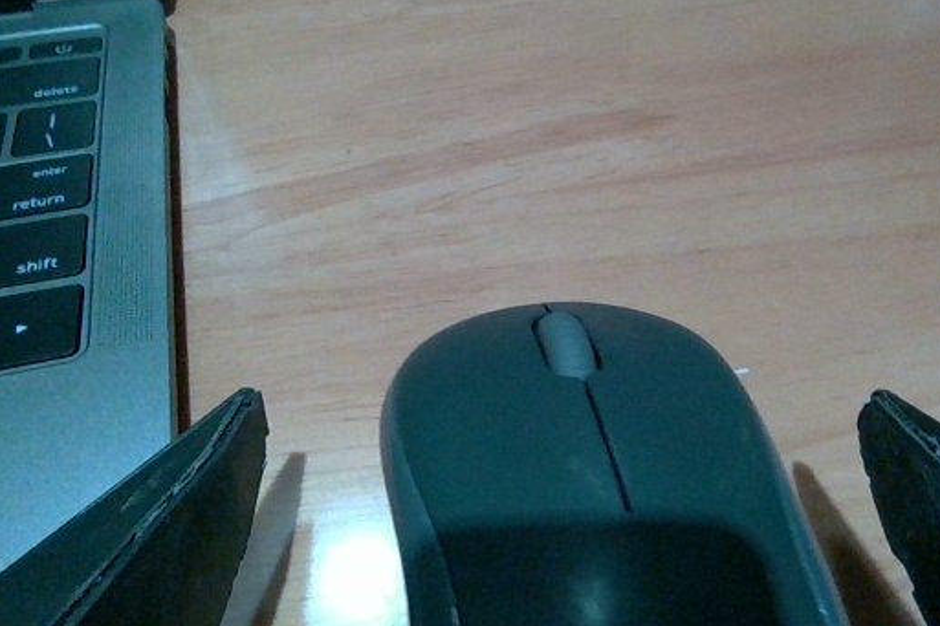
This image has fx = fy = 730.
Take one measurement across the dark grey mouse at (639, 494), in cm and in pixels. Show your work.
Actual size ~ 5.4 cm
Edges: (389, 494), (794, 494)
Apparent size = 794 - 389 = 405 px
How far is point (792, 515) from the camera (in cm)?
9.3
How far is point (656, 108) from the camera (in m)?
0.21
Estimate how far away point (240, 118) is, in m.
0.20
